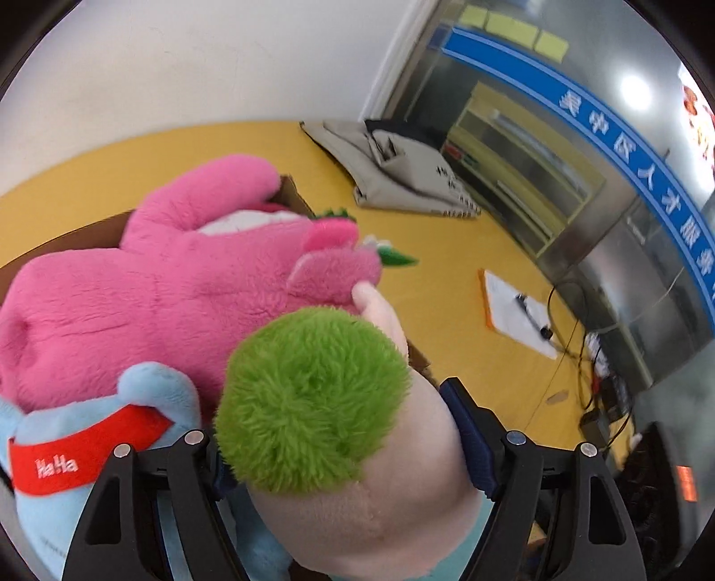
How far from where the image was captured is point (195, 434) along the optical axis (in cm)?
7.4

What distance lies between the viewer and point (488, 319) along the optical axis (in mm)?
348

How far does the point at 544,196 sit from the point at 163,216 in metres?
0.706

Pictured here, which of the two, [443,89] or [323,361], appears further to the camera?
[443,89]

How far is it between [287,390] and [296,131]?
0.631 meters

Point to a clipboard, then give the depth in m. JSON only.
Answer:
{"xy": [519, 313], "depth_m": 0.376}

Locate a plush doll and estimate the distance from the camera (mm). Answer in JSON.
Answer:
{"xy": [358, 469], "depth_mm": 65}

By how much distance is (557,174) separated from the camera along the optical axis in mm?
445

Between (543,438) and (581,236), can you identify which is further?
(581,236)

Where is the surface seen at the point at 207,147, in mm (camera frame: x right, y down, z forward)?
(-262, -291, 385)

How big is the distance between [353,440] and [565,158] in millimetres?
700

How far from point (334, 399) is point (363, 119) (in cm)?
83.3

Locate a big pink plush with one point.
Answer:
(157, 286)

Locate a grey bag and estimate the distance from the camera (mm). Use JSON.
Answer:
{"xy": [402, 174], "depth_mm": 426}

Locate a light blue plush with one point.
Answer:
(90, 452)

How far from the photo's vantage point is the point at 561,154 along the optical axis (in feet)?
1.365

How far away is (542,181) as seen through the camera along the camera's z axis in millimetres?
484

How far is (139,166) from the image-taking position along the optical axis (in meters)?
0.303

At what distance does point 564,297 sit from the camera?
527 millimetres

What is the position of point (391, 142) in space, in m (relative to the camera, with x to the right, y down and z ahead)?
(0.070, -0.298, 0.430)

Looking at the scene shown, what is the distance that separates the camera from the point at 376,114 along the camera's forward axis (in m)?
0.672

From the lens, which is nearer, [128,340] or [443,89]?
[128,340]

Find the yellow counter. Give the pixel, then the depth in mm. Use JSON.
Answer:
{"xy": [447, 250], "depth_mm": 415}
